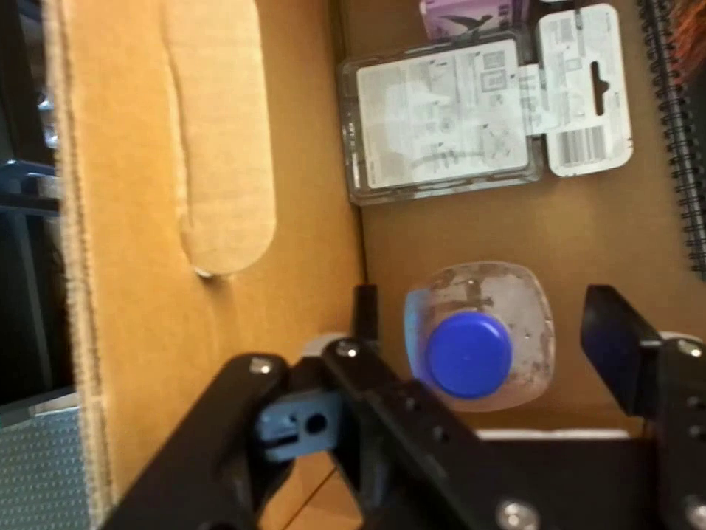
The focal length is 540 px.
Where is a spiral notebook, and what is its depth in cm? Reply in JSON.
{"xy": [687, 67], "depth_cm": 32.0}
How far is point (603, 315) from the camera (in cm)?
15.5
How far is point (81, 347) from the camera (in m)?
0.13
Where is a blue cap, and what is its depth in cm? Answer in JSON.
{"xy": [468, 355], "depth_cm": 18.7}
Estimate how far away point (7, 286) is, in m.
1.34
